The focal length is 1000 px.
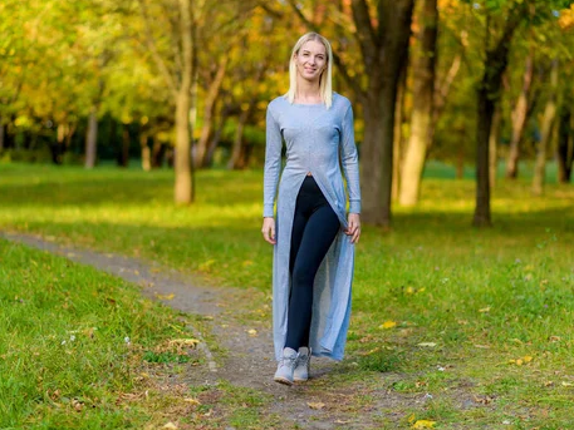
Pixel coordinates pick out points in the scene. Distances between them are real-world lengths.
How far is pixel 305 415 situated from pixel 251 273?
6.26m

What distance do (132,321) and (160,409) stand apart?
7.33ft

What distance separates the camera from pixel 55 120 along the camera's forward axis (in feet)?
196

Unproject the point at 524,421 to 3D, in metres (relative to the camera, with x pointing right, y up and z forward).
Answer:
(1.37, -1.19, 5.77)

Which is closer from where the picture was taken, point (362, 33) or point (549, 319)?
point (549, 319)

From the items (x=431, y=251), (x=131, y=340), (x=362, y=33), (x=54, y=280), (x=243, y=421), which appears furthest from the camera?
(x=362, y=33)

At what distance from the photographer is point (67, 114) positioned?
54.4 meters

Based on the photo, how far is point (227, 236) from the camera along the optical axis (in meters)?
16.8

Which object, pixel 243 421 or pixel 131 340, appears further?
pixel 131 340

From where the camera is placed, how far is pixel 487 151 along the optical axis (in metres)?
19.1

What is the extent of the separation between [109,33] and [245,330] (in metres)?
17.9

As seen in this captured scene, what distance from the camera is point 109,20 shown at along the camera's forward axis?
2541 centimetres

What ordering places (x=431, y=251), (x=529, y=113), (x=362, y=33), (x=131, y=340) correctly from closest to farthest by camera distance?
(x=131, y=340), (x=431, y=251), (x=362, y=33), (x=529, y=113)

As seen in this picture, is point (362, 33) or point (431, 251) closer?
point (431, 251)

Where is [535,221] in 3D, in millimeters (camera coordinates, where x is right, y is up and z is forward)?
(5340, -135, 21523)

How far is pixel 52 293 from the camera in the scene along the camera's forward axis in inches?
354

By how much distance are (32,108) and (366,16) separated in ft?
113

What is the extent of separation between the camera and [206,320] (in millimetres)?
9291

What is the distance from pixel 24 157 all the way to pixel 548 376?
55624mm

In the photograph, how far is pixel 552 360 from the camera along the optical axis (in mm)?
7150

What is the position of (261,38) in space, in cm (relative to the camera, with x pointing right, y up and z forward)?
(-97, 684, 3870)

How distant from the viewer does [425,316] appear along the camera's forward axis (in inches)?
364

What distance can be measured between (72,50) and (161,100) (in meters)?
16.7
